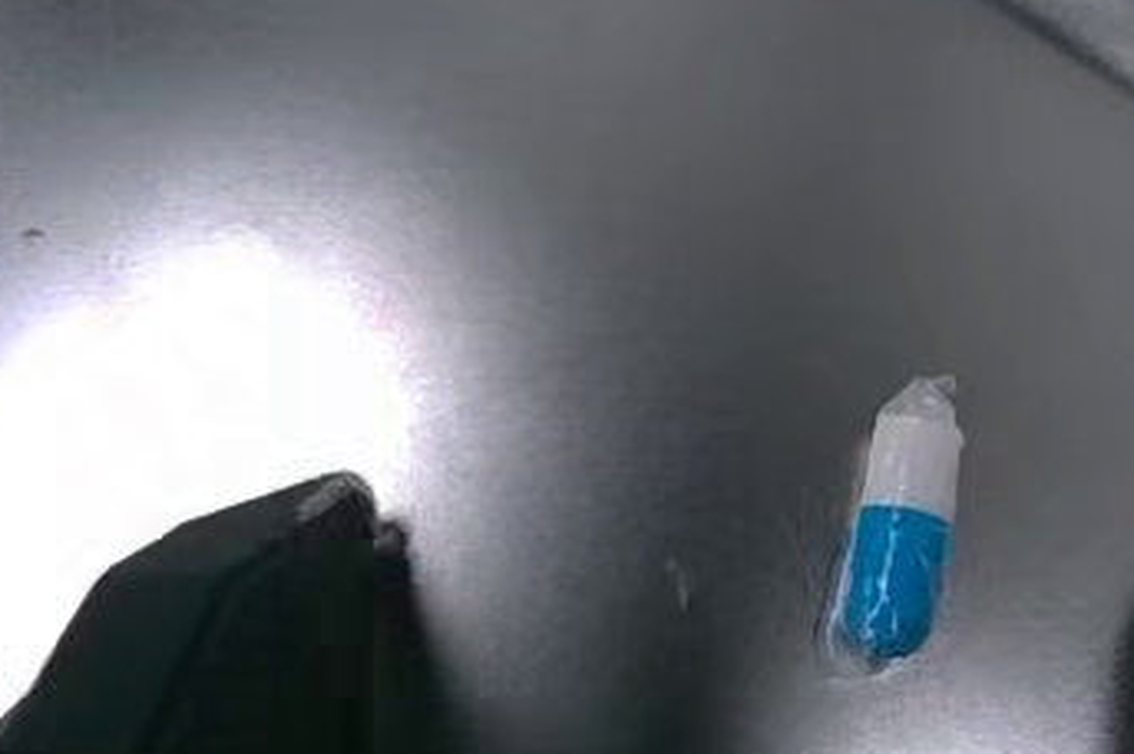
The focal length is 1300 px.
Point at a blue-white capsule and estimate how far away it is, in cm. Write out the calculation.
Position in the image: (907, 491)
Edge pixels: (875, 663), (932, 381)
Apparent size = sqrt((932 - 875)^2 + (663 - 381)^2) = 288 px
Physical size: about 2.5 cm
Depth = focal length * physical size / apparent size = 1300 * 2.5 / 288 = 11.3 cm
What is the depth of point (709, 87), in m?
0.119
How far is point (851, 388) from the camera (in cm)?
11.0
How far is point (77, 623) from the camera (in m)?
0.069
